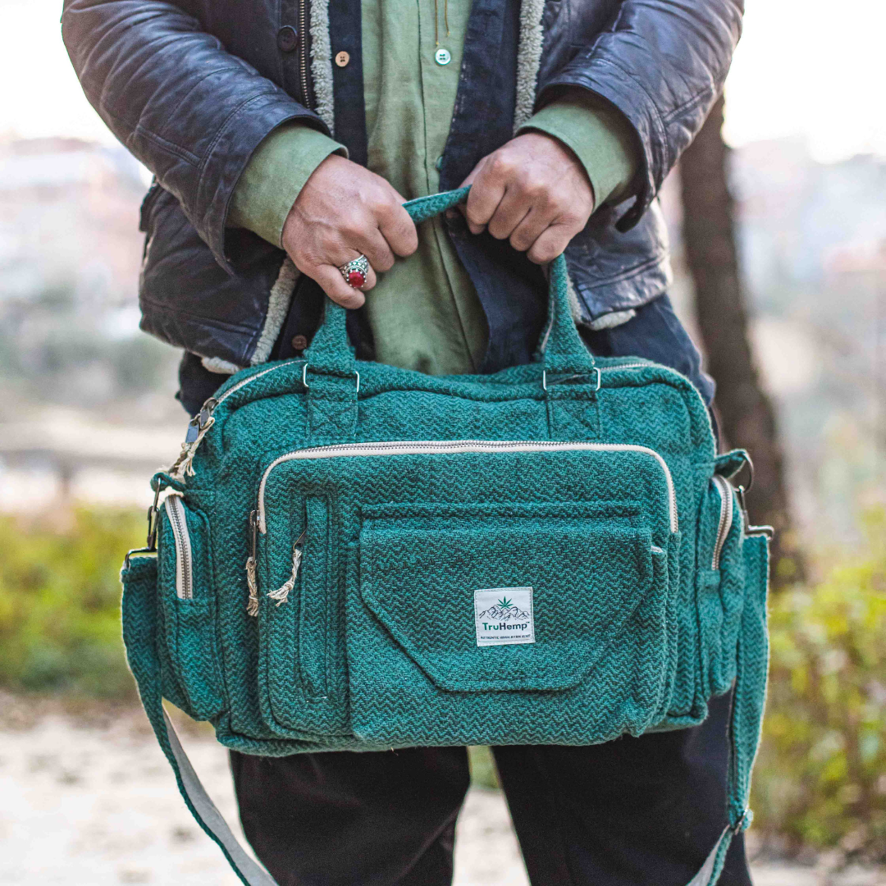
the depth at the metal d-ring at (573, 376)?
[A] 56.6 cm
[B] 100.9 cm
[B]

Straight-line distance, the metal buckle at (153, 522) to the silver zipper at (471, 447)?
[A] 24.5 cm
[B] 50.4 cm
[A]

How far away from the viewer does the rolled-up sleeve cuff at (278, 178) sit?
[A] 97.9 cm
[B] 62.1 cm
[A]

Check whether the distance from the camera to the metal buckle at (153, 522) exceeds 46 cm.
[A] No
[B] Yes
[B]

